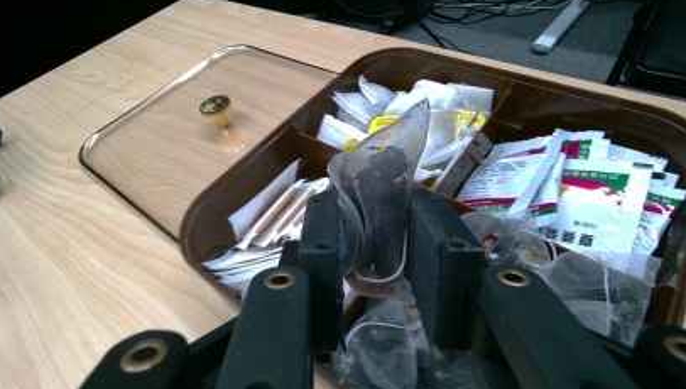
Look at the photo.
The surface at (87, 183) appears at a camera distance of 37.1cm.
Between the surface at (588, 144) and the surface at (14, 217), the one closer to the camera is the surface at (588, 144).
Measured from the camera, the surface at (318, 169) is 29.0cm away.
From the lens, the brown box located at (240, 212) is about 25.3cm away.
The range from the camera to the surface at (583, 219) is 21.9cm.
In the real scene, the surface at (14, 217) and the brown box located at (240, 212) are separated by 26.8cm, point to point.
